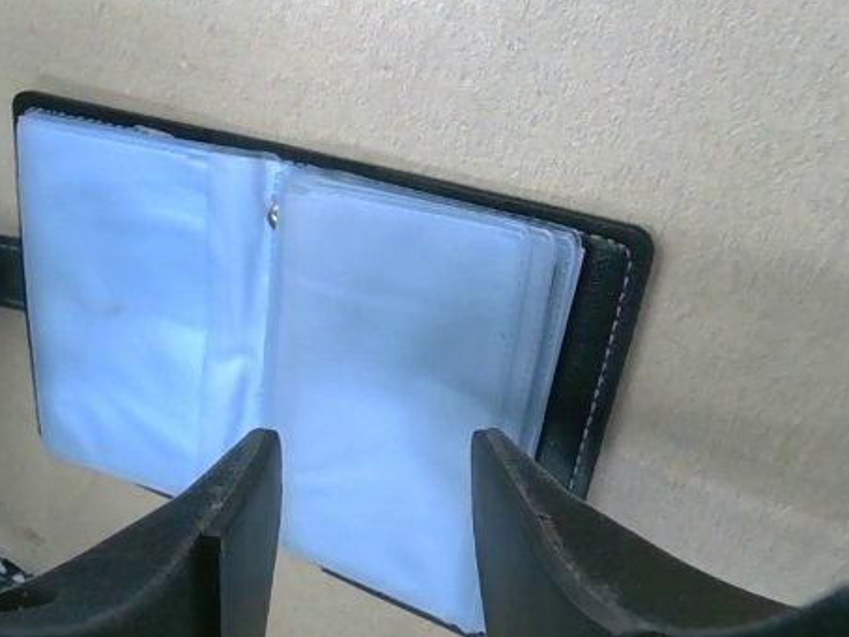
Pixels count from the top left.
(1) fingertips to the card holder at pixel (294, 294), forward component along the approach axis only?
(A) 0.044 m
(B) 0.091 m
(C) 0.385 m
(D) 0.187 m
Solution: A
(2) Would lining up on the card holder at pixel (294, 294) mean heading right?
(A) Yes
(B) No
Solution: B
